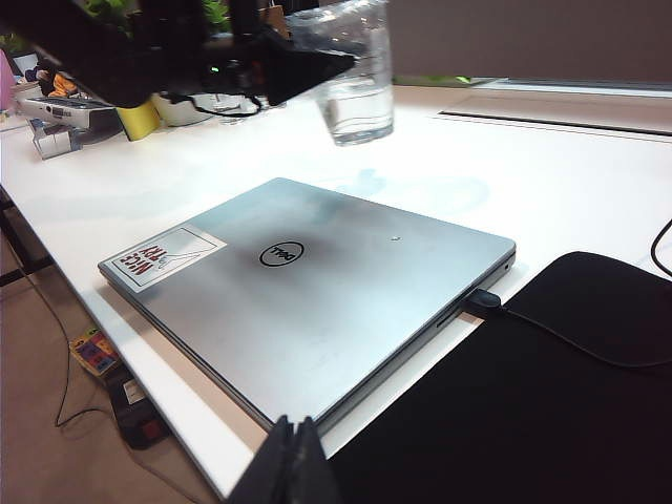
quick q: the silver Dell laptop near (315,305) under 20 cm from the cam? Reply YES or NO.
NO
Tell which is farther away: the spot at (526,27) or the cup near (351,72).
the spot at (526,27)
Estimate how far from the lens the spot at (221,197) is.
62.2 cm
The spot at (141,156) or the spot at (118,408): which one is farther away from the camera?
the spot at (118,408)
Find the distance between the spot at (639,87) and the camera.
66.2 cm
please estimate depth for the spot at (86,128)
106.2 cm
